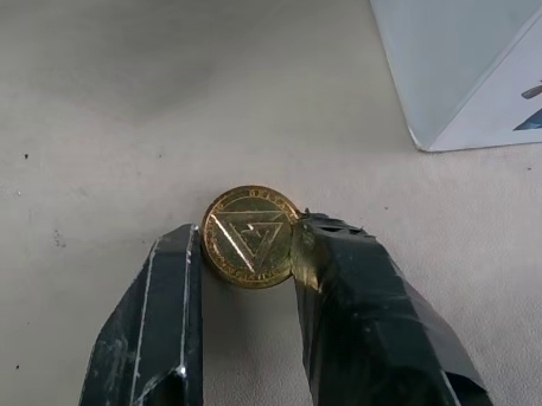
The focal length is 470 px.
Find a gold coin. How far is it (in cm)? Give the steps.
Position in the image: (247, 237)
Opposite edges: (240, 286), (255, 186)
Size in pixels = sqrt((255 - 240)^2 + (286 - 186)^2) = 101 px
True size ≈ 2.2 cm
Distance from the camera = focal length * true size / size in pixels = 470 * 2.2 / 101 = 10.2 cm
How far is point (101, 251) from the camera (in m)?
0.106
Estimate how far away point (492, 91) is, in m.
0.088
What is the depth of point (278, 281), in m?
0.098
